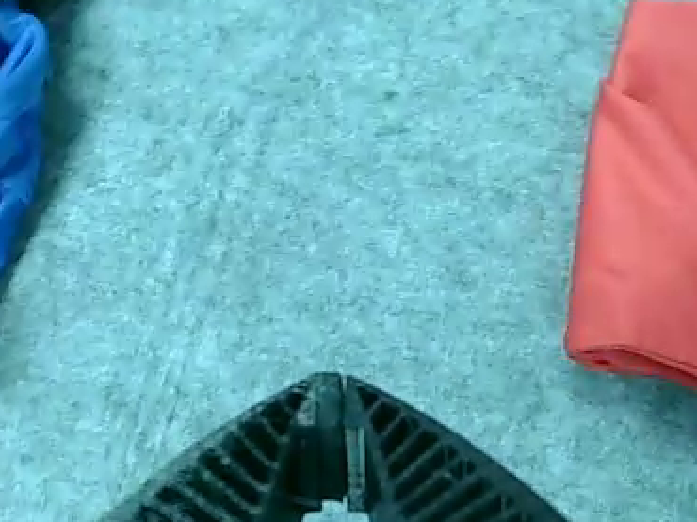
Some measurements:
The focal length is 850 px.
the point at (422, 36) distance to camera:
31.7 cm
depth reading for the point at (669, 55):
30.5 cm
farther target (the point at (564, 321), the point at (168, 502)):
the point at (564, 321)
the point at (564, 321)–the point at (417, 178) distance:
7.3 cm
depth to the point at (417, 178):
31.0 cm
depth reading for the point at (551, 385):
29.7 cm
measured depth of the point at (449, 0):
31.8 cm
